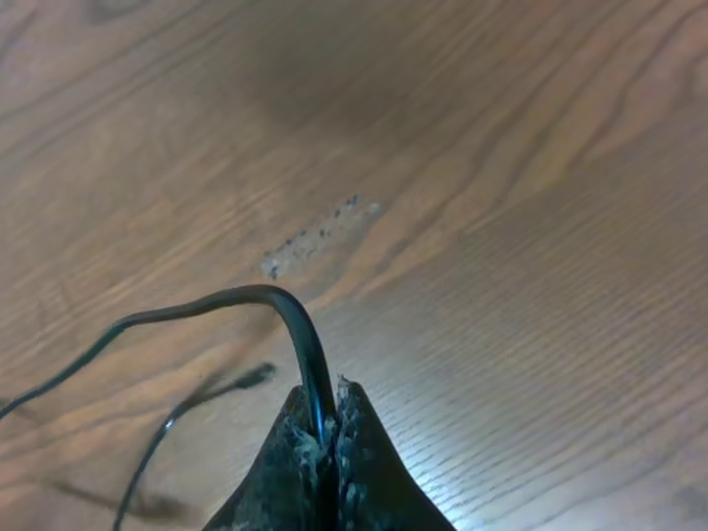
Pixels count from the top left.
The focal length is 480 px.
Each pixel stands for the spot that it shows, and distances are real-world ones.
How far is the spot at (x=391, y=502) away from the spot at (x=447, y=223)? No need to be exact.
It's about 24 centimetres.
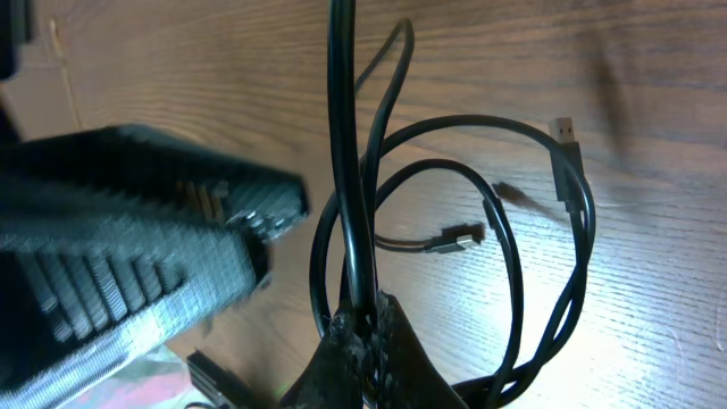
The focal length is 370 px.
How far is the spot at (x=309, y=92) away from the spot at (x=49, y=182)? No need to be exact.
It's about 25 centimetres.
